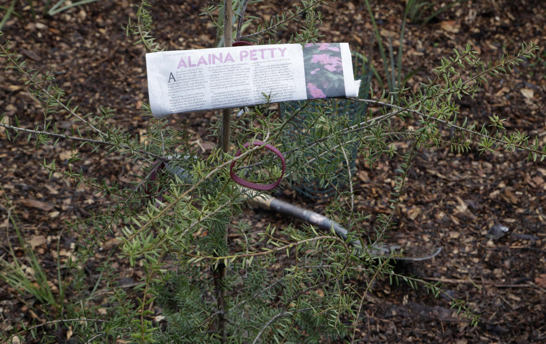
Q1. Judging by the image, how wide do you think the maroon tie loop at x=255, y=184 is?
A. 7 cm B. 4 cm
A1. A. 7 cm

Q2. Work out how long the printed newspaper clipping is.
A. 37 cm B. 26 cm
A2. B. 26 cm

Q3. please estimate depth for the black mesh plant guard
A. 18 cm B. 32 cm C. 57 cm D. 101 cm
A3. D. 101 cm

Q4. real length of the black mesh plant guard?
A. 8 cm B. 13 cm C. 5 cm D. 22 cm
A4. D. 22 cm

